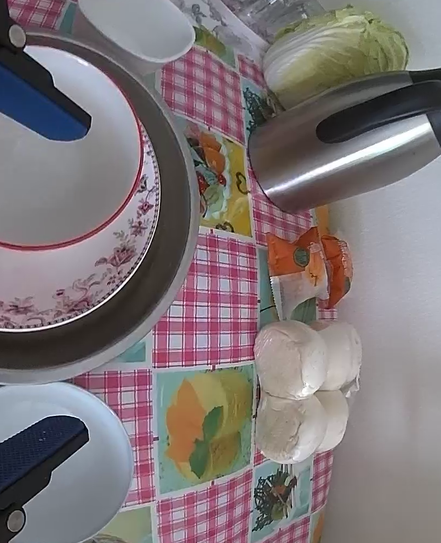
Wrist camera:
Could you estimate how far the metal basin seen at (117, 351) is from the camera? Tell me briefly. The camera is 18.2 cm from the metal basin seen at (117, 351).
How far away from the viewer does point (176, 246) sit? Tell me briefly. Roughly 22.5 cm from the viewpoint.
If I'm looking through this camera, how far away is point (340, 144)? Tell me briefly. 30.6 cm.
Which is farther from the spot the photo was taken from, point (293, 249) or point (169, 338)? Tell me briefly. The more distant is point (293, 249).
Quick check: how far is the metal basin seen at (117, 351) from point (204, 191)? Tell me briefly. I'd say 19.3 cm.
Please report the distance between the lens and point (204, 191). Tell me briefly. About 32.2 cm from the camera.
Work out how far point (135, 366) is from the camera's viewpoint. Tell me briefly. I'd estimate 25.1 cm.
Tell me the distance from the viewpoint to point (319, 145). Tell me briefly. It's about 32.4 cm away.
